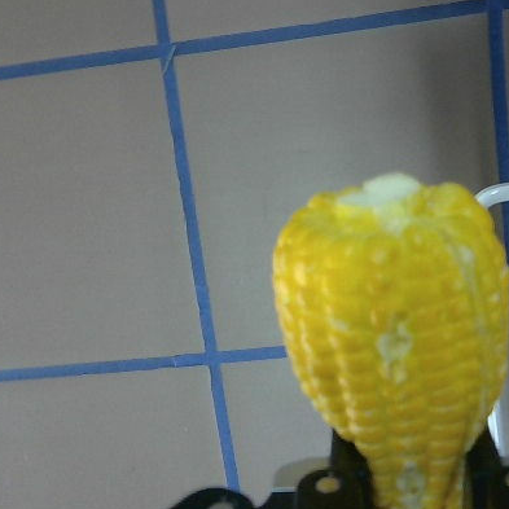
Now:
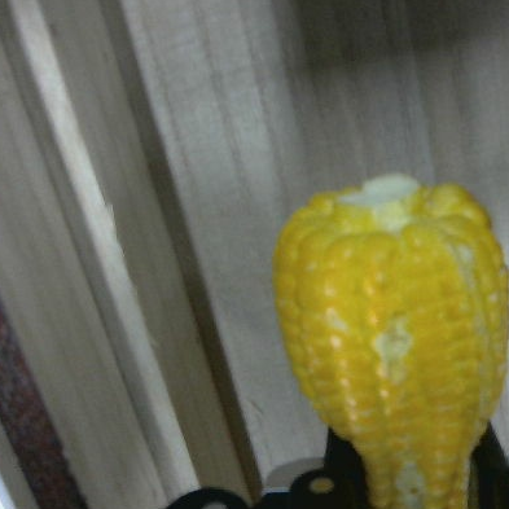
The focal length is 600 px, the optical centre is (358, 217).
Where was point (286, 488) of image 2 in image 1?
on the gripper
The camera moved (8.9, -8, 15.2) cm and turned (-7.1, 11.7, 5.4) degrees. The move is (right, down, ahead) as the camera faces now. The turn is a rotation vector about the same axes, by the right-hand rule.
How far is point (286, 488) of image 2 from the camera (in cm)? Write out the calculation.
In image 1: it moves with the camera, so can't triangulate
Estimated depth ≈ 11.8 cm
